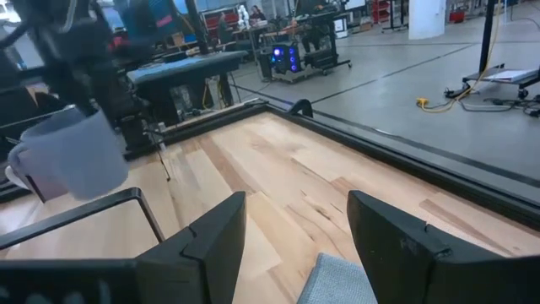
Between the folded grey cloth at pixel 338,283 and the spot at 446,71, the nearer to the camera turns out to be the folded grey cloth at pixel 338,283.
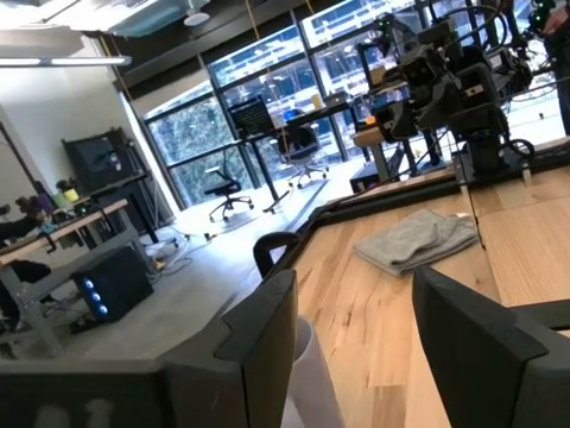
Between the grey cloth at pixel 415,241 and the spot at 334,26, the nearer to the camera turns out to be the grey cloth at pixel 415,241.
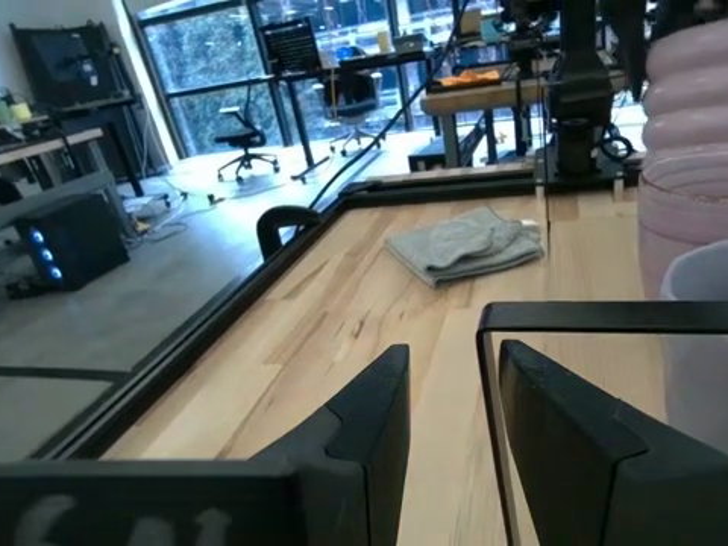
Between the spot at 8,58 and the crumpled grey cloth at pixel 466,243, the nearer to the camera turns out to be the crumpled grey cloth at pixel 466,243.
